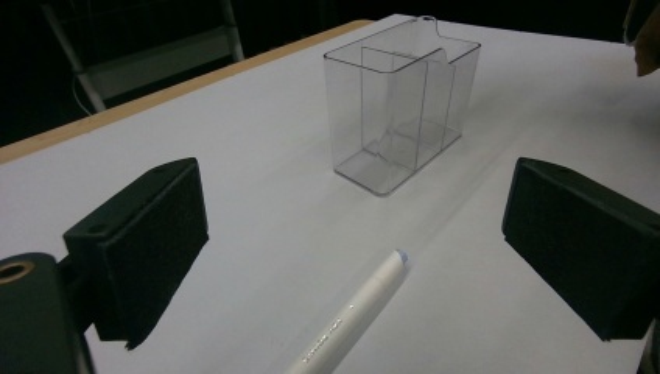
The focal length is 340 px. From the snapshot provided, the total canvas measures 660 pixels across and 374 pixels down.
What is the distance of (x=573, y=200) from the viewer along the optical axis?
71 millimetres

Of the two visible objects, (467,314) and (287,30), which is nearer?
(467,314)

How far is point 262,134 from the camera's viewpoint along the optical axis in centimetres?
36.9

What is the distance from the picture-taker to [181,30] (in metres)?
1.894

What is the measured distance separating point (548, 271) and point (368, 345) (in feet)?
0.415

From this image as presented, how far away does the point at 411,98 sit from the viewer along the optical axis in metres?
0.234

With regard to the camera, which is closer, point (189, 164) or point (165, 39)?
point (189, 164)

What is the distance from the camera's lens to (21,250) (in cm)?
26.1

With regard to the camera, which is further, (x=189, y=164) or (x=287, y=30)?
(x=287, y=30)

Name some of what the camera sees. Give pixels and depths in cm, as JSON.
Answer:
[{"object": "pen", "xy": [354, 312], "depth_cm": 18.7}, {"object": "box", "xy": [400, 117], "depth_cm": 23.5}]

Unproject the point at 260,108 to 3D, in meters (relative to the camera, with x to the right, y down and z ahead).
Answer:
(-0.086, -0.097, 0.417)

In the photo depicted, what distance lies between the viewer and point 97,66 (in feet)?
4.989

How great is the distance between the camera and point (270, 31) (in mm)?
2567

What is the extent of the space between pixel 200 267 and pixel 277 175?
0.109m

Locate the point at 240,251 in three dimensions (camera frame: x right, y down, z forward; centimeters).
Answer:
(-6.4, 4.6, 24.2)

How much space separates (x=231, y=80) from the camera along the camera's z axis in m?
0.493

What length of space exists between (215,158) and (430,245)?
22.4 centimetres
